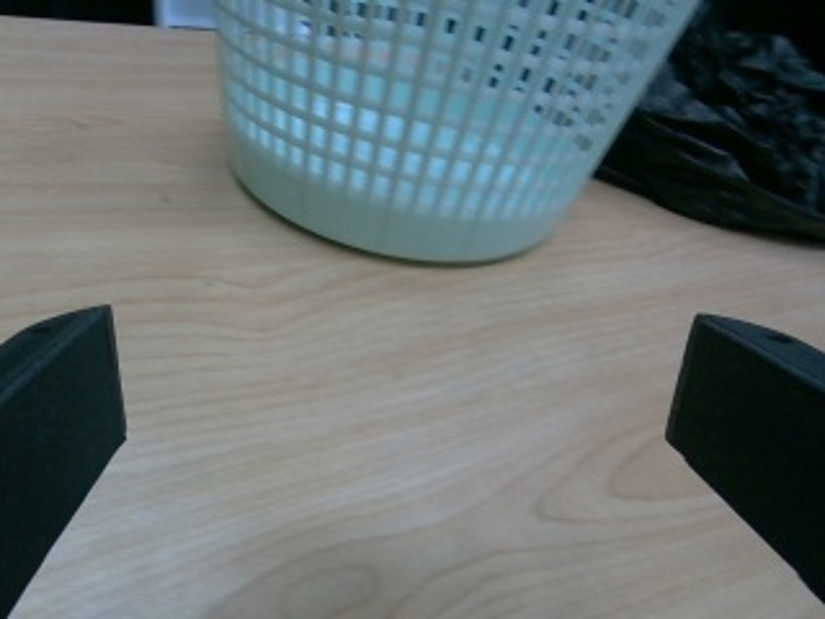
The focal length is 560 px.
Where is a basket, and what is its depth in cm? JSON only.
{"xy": [449, 117], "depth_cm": 20.3}
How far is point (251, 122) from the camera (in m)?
0.24
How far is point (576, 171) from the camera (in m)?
0.24
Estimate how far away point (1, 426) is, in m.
0.06
